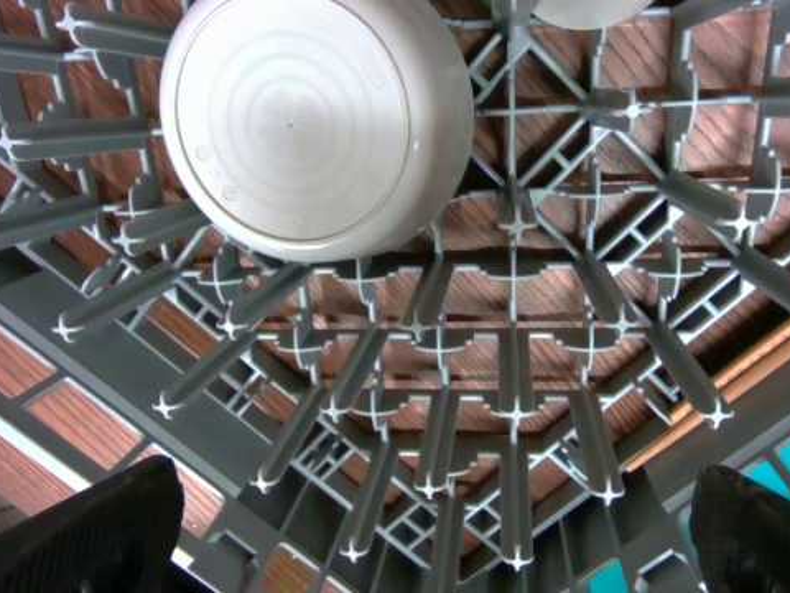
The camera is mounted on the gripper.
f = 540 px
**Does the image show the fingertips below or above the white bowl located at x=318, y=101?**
below

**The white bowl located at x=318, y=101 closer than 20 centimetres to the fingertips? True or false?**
true

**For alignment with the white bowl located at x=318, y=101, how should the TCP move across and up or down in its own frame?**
3.9 centimetres to the left and 5.3 centimetres up

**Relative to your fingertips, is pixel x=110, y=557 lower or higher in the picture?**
lower

